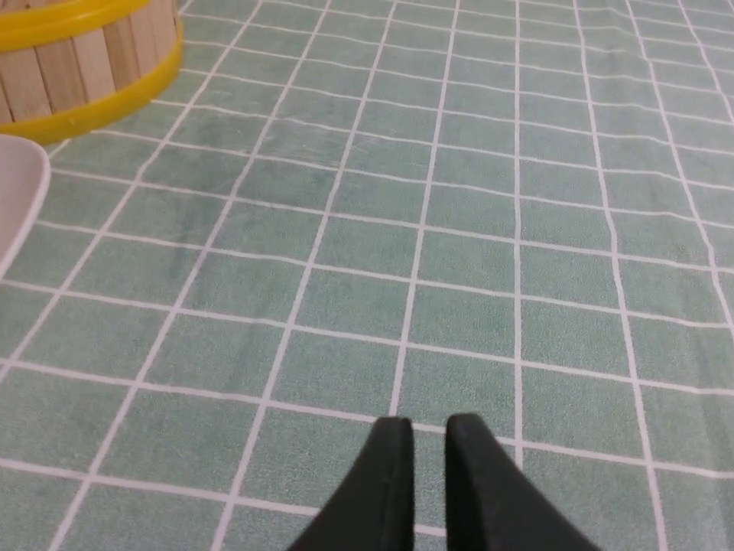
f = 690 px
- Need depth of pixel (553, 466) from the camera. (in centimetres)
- 24.9cm
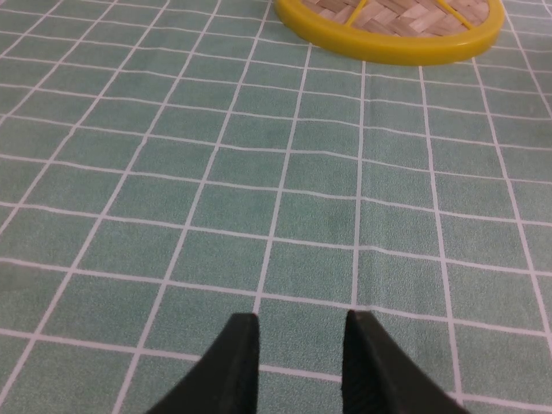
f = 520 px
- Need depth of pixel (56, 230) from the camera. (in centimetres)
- 29.7cm
